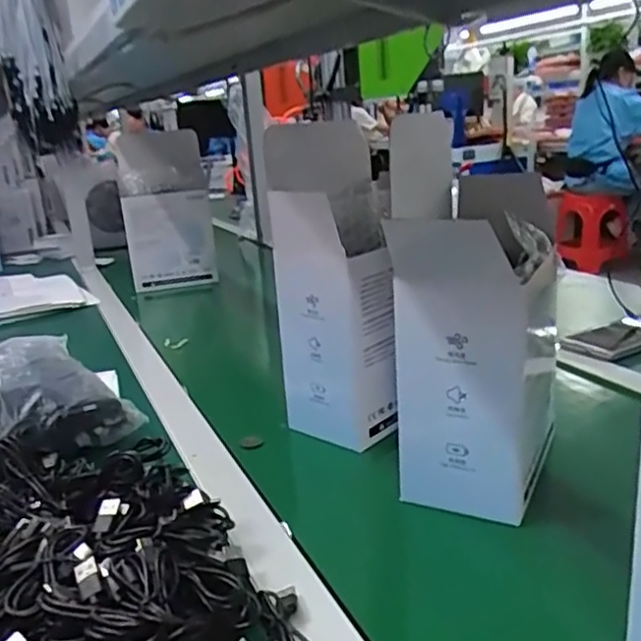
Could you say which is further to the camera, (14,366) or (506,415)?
(14,366)

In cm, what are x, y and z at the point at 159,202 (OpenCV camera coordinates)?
(-31.5, -23.2, 130.2)

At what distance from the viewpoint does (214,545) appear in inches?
16.79

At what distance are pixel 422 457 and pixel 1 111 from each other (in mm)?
1254

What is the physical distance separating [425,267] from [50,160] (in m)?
1.314

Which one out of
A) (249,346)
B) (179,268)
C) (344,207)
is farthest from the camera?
(249,346)

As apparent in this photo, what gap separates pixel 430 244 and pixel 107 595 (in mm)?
287

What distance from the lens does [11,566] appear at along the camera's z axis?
40.5 cm

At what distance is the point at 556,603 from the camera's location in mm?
590

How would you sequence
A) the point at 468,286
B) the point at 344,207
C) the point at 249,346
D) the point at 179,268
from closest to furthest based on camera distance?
1. the point at 468,286
2. the point at 344,207
3. the point at 179,268
4. the point at 249,346

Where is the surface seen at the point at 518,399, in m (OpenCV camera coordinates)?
(0.141, 0.056, 0.474)

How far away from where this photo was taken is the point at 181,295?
4.495 ft

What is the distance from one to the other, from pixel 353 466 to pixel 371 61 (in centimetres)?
181.9

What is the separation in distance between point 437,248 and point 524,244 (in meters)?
0.126

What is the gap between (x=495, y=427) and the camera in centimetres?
48.1

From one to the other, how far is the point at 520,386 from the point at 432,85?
7.118 feet

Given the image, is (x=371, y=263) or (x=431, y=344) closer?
(x=431, y=344)

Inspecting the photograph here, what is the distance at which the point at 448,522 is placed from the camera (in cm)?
60.6

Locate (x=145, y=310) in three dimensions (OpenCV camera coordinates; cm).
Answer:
(-36.4, -2.2, 138.7)

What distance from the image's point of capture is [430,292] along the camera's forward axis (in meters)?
0.464

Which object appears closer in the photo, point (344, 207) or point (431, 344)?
point (431, 344)

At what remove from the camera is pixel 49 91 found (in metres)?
1.323

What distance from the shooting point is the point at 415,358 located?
0.492m
